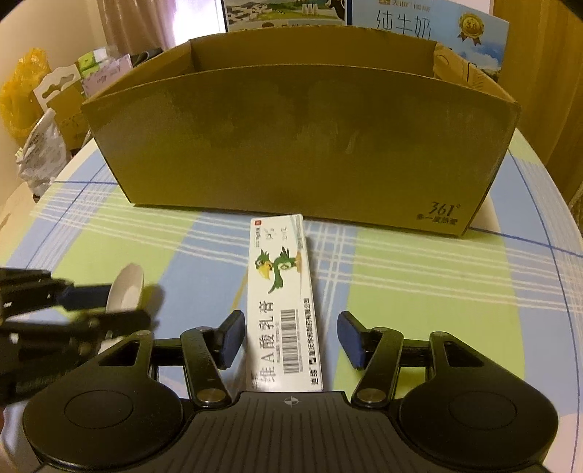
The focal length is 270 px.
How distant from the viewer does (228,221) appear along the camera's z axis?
0.774 feet

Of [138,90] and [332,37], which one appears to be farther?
[332,37]

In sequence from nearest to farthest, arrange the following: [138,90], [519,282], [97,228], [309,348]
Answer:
[309,348]
[138,90]
[519,282]
[97,228]

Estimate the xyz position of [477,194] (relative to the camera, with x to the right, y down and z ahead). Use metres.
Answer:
(0.138, -0.042, 0.165)

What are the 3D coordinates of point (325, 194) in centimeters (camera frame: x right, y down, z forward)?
(2.6, -4.3, 20.0)

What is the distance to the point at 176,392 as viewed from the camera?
14.2 centimetres

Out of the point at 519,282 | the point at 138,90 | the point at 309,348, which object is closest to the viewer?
the point at 309,348

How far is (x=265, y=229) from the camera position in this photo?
0.574 feet

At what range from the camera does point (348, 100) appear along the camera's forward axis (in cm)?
13.5

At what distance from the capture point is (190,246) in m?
0.222

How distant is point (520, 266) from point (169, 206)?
0.346 m

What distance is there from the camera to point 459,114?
0.401 feet

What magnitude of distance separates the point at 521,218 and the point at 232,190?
29.7 cm

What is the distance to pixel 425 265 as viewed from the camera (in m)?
0.195

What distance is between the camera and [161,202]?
246 millimetres

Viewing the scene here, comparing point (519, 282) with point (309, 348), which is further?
point (519, 282)

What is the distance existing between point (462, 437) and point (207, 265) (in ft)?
0.660

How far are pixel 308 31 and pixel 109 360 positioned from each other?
363mm

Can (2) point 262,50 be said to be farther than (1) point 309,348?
Yes

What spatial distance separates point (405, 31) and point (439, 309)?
425 mm

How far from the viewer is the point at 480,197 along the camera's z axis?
16.6cm

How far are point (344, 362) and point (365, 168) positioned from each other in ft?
0.415

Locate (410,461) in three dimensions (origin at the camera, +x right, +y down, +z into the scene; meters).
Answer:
(0.022, 0.039, 0.035)
